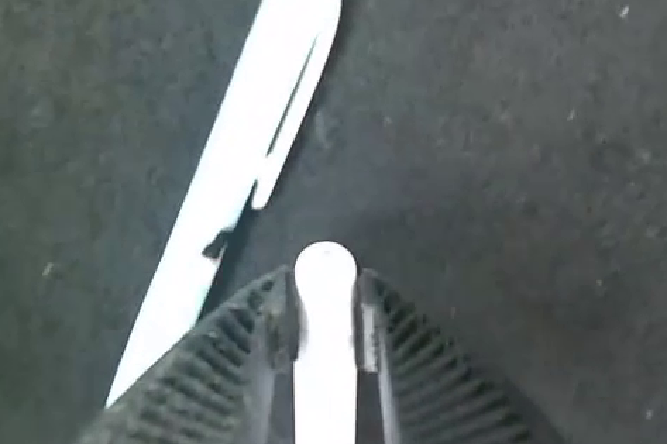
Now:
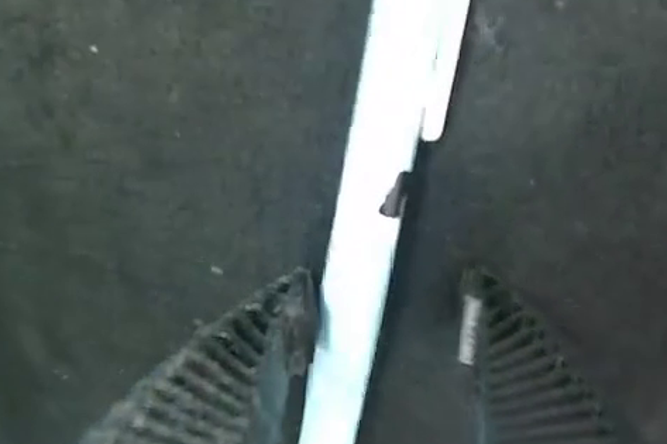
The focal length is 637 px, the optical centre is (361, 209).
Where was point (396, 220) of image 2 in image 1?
[216, 262]
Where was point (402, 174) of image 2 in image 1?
[227, 229]
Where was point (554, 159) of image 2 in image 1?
[360, 243]
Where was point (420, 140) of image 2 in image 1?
[251, 202]
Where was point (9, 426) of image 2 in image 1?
out of view
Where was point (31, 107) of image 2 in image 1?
out of view
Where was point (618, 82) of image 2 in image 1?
[420, 193]
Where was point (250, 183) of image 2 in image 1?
[89, 205]
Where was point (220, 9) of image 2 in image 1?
[93, 48]
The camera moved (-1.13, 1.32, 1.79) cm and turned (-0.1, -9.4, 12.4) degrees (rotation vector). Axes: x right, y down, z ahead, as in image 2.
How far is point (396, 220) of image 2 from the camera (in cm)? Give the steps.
Same point in image 1: (216, 262)
Lens distortion: small
With the camera's turn undone = (216, 262) rotated by (0.1, 9.4, -12.4) degrees = (336, 278)
Shift in x = 336 - 396 = -60 px
Pixels from centre = 336 - 361 = -25 px
Depth = (focal length * move right - pixels from centre * move ahead) / shift = (637 * (-1.13) - (-25) * 1.79) / (-60) = (-719.81 - (-44.75)) / (-60) = -675.06 / (-60) = 11.3 cm
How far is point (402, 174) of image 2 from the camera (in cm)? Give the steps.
Same point in image 1: (227, 229)
Lens distortion: small
With the camera's turn undone = (227, 229) rotated by (0.1, 9.4, -12.4) degrees = (340, 244)
Shift in y = 244 - 174 = 70 px
Pixels from centre = 244 - 209 = 35 px
Depth = (focal length * move down - pixels from centre * move ahead) / shift = (637 * 1.32 - 35 * 1.79) / 70 = (840.84 - 62.65) / 70 = 778.19 / 70 = 11.1 cm
